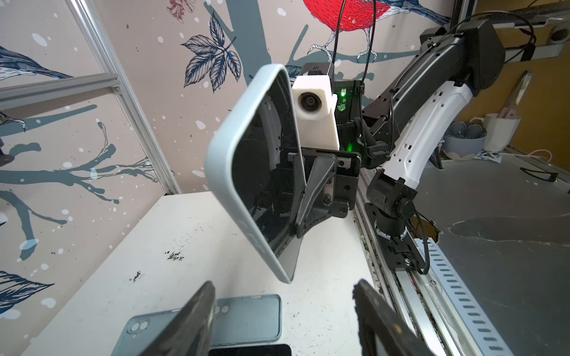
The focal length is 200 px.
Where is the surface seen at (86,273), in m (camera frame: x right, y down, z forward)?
(-0.528, 0.249, 0.536)

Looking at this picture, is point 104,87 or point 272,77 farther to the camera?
point 104,87

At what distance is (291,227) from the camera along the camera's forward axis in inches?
5.92

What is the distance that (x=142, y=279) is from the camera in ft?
1.62

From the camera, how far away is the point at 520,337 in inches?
11.95

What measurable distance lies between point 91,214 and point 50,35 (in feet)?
1.46

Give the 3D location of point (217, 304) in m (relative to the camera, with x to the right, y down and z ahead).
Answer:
(-0.138, 0.254, 0.414)

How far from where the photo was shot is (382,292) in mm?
396

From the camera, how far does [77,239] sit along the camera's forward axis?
1.737 feet

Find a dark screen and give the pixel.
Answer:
[262,173]

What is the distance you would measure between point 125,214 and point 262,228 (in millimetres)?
774

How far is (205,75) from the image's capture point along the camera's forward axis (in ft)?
2.06

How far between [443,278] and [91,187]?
2.933 feet

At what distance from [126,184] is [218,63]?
0.49 m

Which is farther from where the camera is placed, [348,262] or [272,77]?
[348,262]

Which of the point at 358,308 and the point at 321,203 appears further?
the point at 321,203

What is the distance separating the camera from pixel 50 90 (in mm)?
461

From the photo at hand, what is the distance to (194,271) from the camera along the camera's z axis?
492 mm

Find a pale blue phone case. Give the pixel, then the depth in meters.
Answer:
(222,173), 0.065 meters
